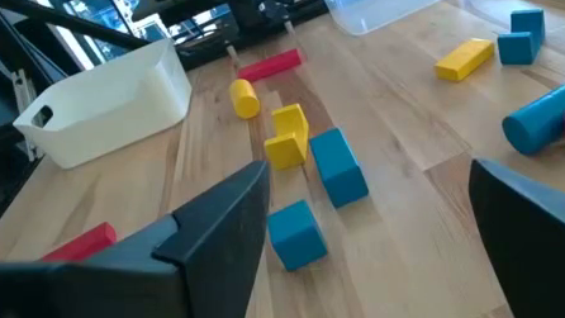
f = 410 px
If the yellow block at (471, 53) were pulled directly toward the blue cube at (297, 240), would it move to the left or right in the image?
A. right
B. left
B
Turn this picture upside down. Is the blue cube at (297, 240) then on the left or right of the yellow block at (471, 53)?
A. right
B. left
A
